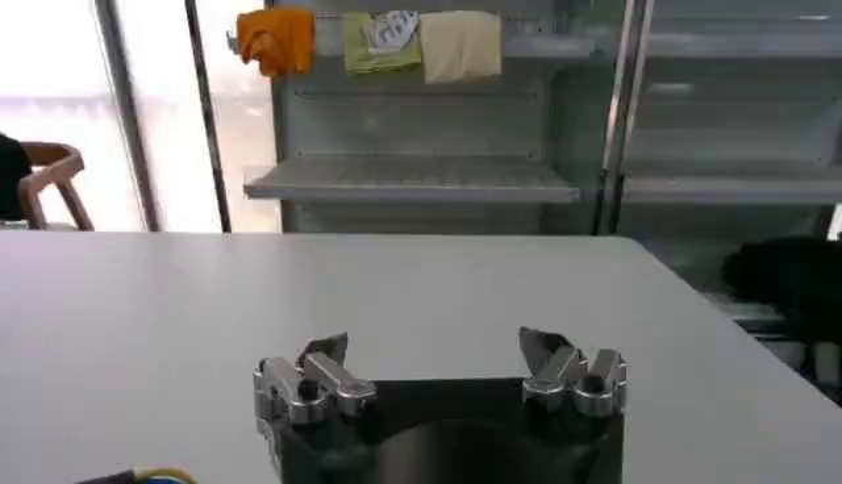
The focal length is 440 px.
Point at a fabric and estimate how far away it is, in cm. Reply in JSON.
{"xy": [461, 34], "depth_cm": 103.9}
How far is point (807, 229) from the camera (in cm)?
154.6
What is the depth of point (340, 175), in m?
1.271
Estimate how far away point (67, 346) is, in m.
0.381
